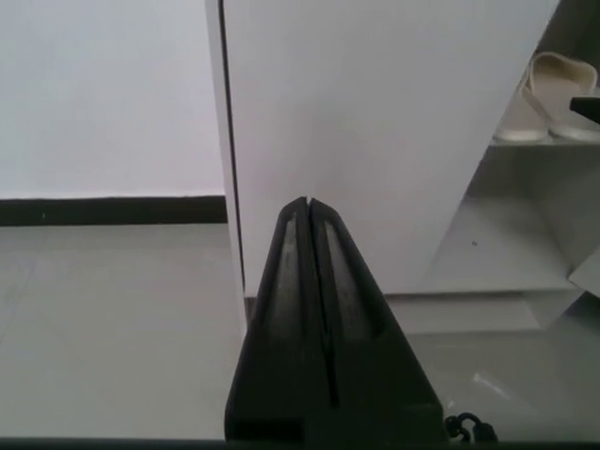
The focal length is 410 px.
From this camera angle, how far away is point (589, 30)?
470 mm

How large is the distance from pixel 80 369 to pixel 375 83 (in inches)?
19.00

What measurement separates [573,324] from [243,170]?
0.55 metres

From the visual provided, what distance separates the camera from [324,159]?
12.28 inches

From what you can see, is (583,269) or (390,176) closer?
(390,176)

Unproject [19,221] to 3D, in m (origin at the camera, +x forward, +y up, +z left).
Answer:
(0.592, 0.005, 0.432)

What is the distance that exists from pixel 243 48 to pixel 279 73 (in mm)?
27

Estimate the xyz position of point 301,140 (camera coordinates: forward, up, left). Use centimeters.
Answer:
(29.7, 6.1, 0.0)

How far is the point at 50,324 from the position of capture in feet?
1.71

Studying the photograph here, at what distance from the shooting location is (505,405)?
0.52m

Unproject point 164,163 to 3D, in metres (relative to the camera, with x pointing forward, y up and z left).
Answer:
(0.556, 0.086, 0.191)

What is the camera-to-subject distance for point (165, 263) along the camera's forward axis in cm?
59.0

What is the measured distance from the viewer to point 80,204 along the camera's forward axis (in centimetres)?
58.3

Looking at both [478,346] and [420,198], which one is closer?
[420,198]

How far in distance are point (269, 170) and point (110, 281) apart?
0.38 m

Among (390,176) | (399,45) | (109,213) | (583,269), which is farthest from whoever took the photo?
(109,213)

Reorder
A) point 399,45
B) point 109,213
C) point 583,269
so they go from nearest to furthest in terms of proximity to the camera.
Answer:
point 399,45 → point 583,269 → point 109,213

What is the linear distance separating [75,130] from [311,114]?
0.38m

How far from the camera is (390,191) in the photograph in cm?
34.5

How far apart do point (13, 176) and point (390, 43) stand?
550 mm

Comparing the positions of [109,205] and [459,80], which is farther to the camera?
[109,205]

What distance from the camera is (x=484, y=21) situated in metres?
0.25

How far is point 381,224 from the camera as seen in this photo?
37.5 centimetres
